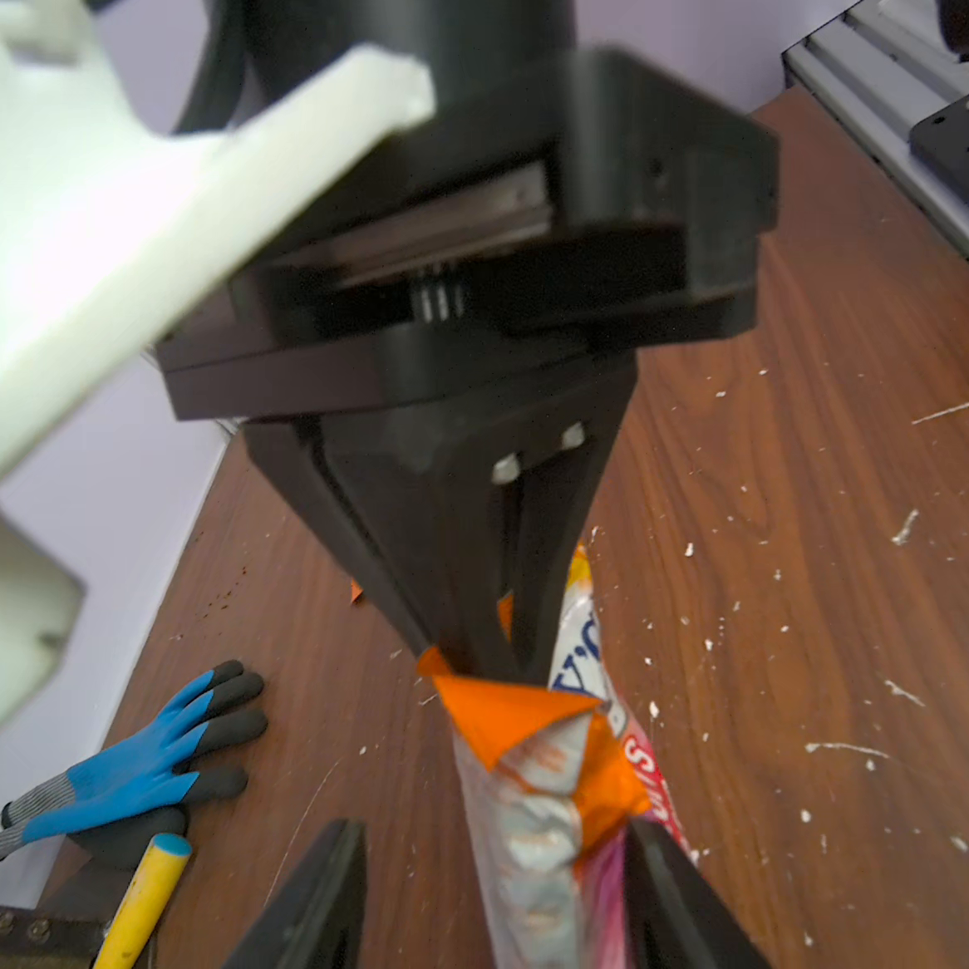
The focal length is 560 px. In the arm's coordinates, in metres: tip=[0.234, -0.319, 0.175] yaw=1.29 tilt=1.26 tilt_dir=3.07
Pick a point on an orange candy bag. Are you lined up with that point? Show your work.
Orange candy bag: at (538, 818)
Going straight down, the gripper lands at: (486, 818)
Gap right in the image ≈ 0.005 m
Gap up in the image ≈ 0.000 m
Image right, in the arm's axes = (cos(yaw), sin(yaw)) = (cos(1.29), sin(1.29)) = (0.277, 0.961)
Image up, in the arm's axes = (-sin(yaw), cos(yaw)) = (-0.961, 0.277)
Move = gap right * image right + gap up * image up = 0.005 * (0.277, 0.961) + 0.000 * (-0.961, 0.277) = (0.001, 0.005) m
New position = tip + move = (0.234, -0.319) + (0.001, 0.005) = (0.235, -0.314) m
Distance to move = sqrt(0.001^2 + 0.005^2) = 0.005 m
Lined up (within 0.02 m)? 0.005 < 0.02, so yes
